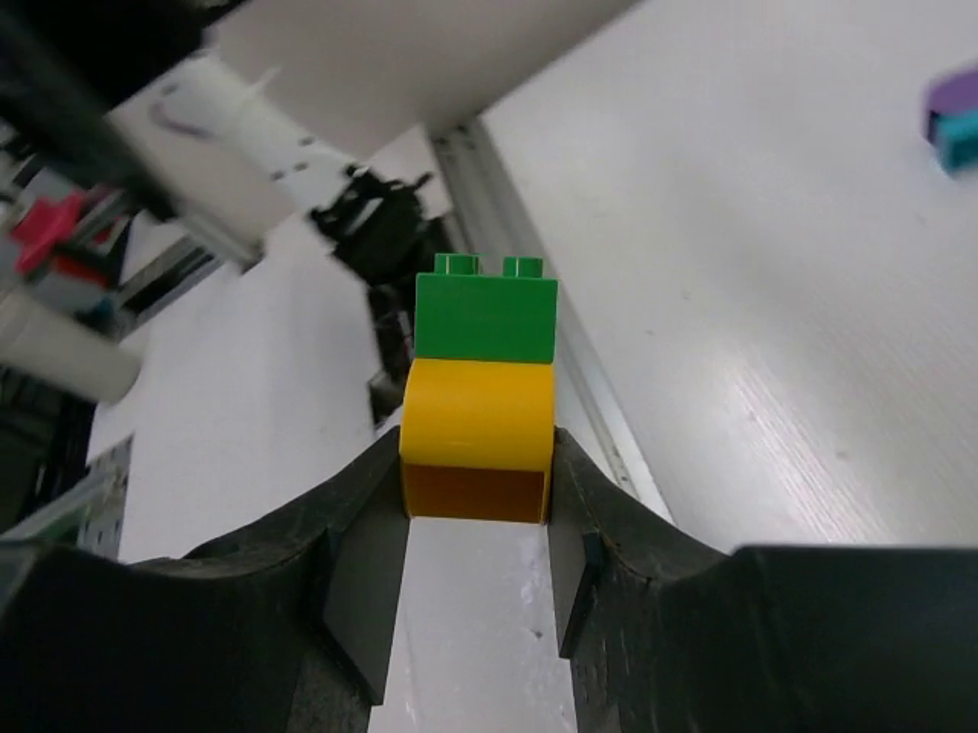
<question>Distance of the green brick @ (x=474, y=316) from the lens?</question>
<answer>13.5 centimetres</answer>
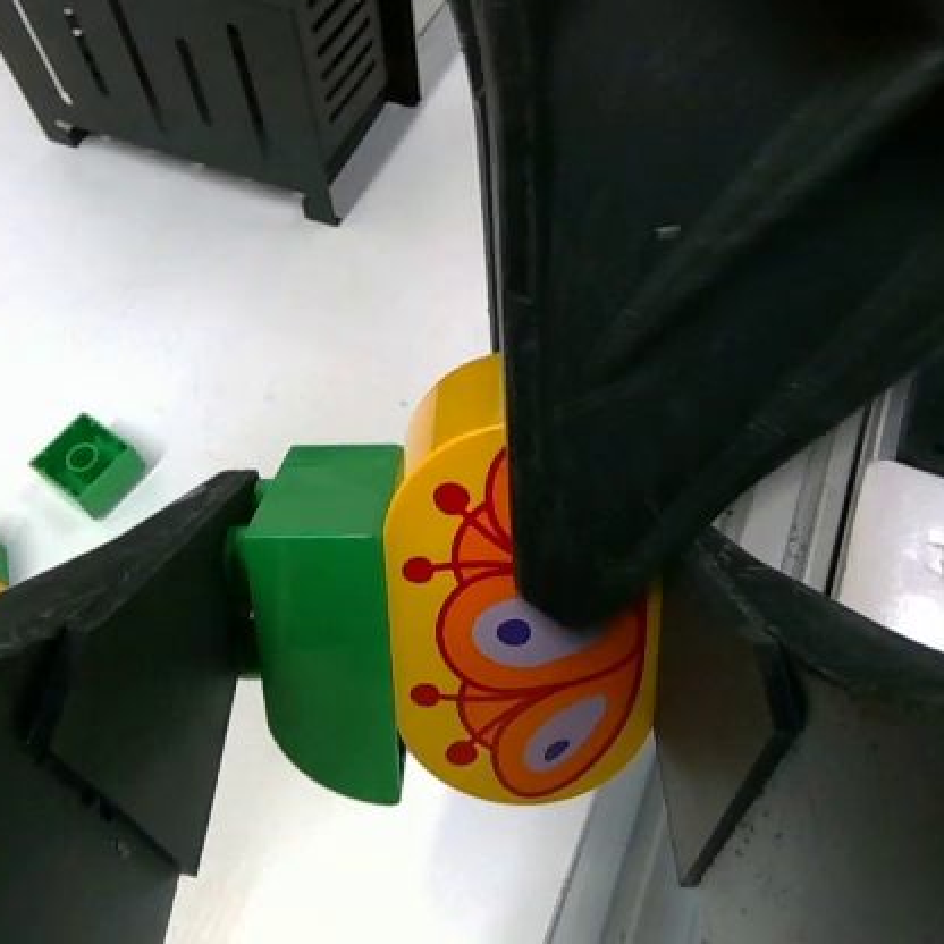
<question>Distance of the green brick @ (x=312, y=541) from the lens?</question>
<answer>12.1 centimetres</answer>
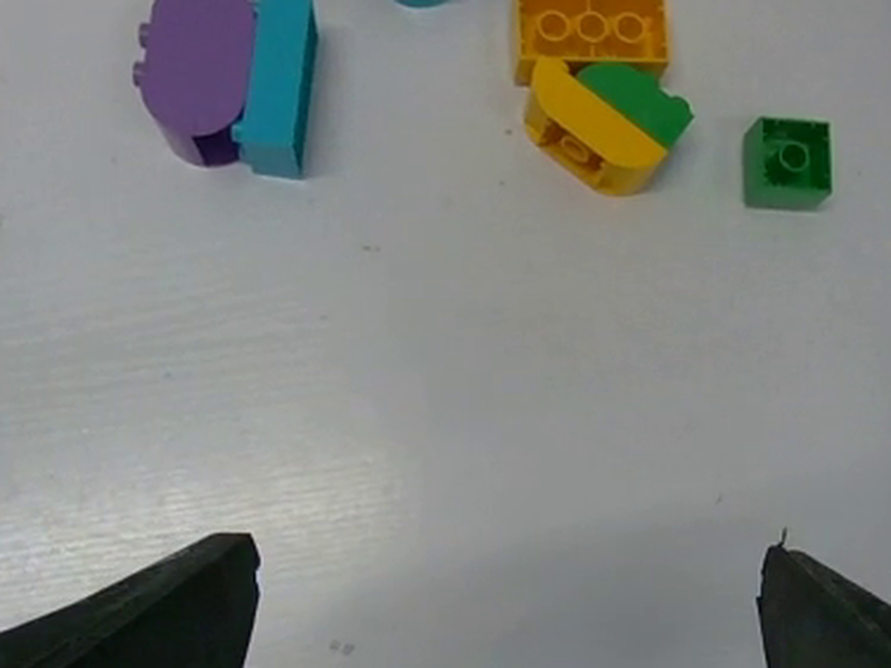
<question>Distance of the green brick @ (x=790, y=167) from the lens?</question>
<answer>38.8 centimetres</answer>
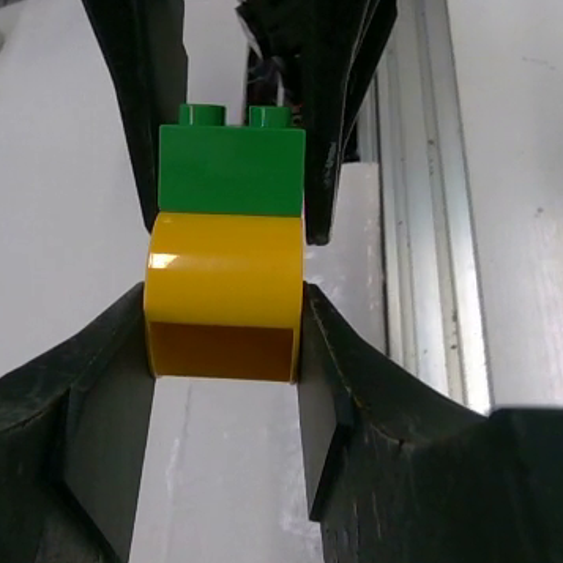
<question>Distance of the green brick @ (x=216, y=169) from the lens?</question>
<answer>13.6 centimetres</answer>
